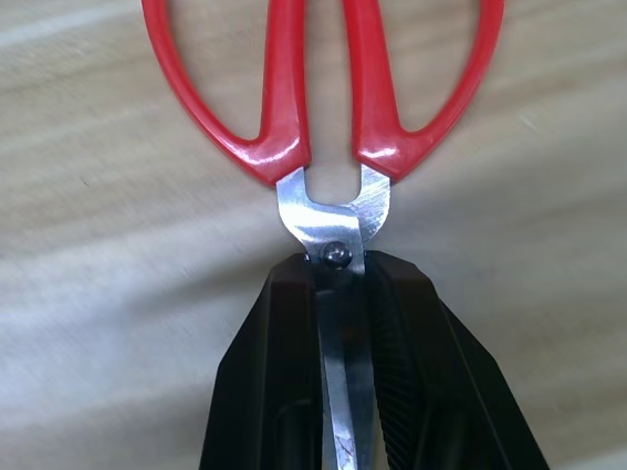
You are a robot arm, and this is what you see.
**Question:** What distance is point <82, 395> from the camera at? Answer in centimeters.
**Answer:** 10.0

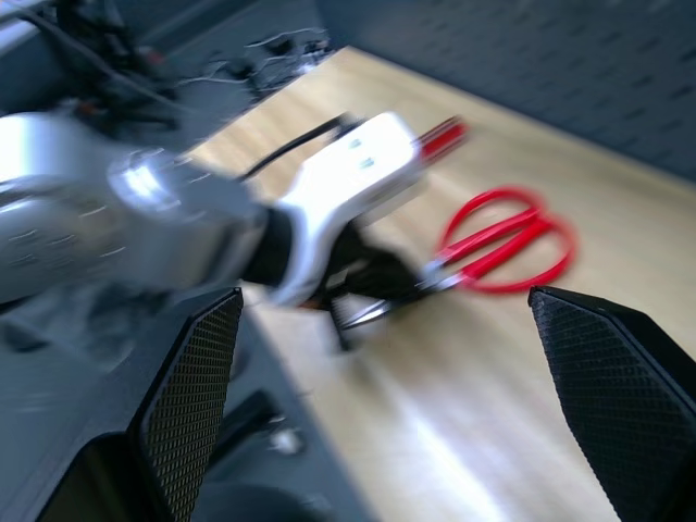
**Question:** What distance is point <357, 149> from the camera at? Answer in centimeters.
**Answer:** 22.4

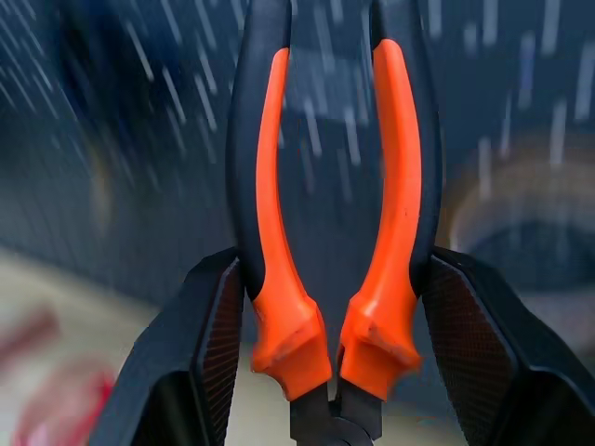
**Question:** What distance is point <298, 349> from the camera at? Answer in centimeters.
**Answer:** 8.2

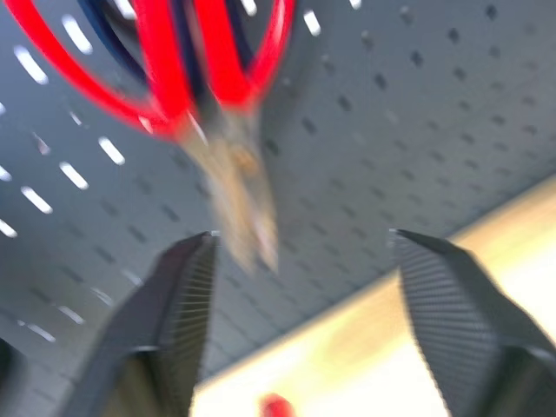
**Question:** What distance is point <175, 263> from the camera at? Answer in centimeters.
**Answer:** 8.0

